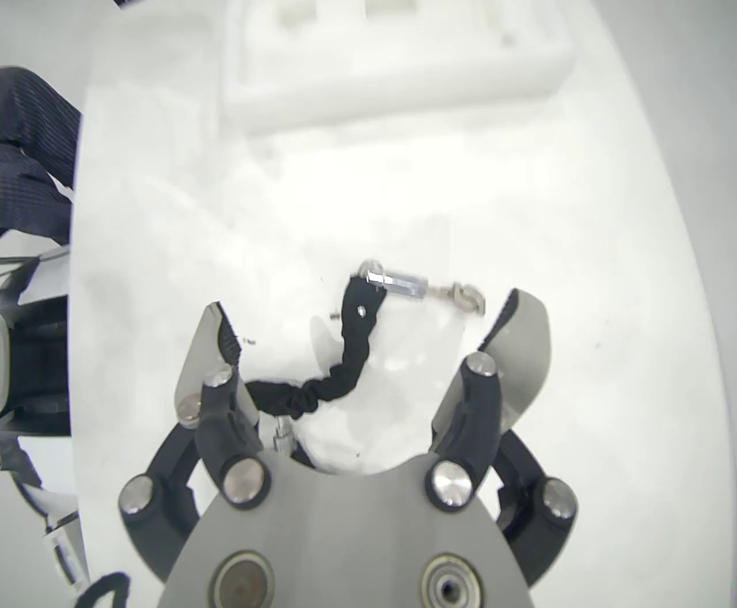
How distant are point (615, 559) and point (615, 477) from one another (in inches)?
2.60

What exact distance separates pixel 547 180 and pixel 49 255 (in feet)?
3.011

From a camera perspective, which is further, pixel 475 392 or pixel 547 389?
pixel 547 389

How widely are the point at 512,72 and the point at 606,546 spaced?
38.4 cm

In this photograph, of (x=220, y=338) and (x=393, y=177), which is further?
(x=393, y=177)

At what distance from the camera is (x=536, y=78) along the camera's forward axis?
0.218 m

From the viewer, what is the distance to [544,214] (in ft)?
0.722

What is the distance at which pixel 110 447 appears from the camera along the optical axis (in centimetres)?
24.5

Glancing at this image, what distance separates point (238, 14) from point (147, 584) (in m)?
0.521

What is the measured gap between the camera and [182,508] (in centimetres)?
6.7

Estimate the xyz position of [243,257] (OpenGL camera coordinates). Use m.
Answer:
(-0.101, 0.033, -0.252)

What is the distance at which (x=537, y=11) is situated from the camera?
0.666 feet

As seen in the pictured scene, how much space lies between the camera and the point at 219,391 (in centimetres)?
7.6

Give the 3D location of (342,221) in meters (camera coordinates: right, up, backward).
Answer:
(-0.011, 0.063, -0.243)

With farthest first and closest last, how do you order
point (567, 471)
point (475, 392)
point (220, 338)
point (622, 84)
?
point (622, 84)
point (567, 471)
point (220, 338)
point (475, 392)

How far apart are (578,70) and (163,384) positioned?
0.477m

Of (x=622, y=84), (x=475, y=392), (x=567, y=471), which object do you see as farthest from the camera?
(x=622, y=84)

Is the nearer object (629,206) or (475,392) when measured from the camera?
(475,392)

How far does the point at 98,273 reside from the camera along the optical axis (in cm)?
27.1

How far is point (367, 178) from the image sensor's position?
0.244m

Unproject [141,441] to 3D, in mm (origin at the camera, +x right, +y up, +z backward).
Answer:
(-192, -134, -242)

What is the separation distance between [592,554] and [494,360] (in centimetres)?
25.8

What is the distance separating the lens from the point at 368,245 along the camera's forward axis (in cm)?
23.8
